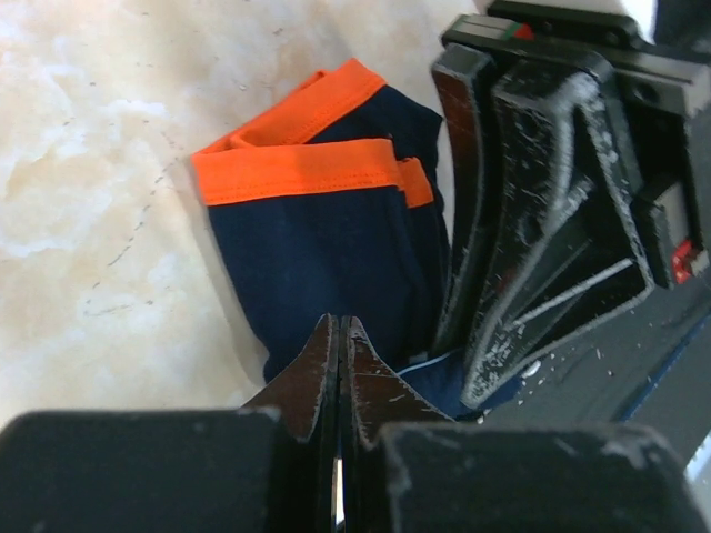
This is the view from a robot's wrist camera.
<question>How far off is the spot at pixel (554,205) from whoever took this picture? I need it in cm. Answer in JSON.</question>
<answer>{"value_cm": 13}</answer>
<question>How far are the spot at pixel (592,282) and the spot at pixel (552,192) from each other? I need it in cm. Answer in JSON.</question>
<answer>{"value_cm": 5}</answer>
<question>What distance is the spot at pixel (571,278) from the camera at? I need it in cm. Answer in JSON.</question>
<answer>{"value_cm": 17}</answer>
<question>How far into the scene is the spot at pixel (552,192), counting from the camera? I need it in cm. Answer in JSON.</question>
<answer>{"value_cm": 13}</answer>
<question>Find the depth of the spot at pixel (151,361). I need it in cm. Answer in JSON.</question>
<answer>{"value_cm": 17}</answer>
